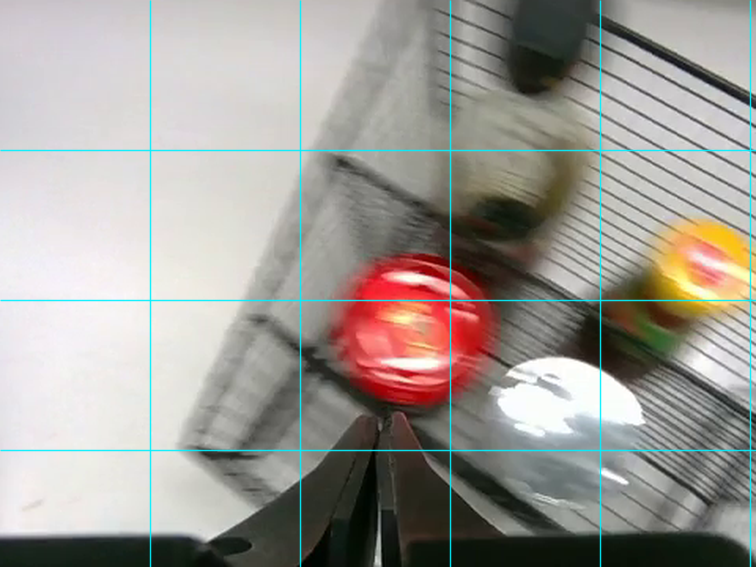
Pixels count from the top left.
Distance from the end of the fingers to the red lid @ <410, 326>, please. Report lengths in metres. 0.112
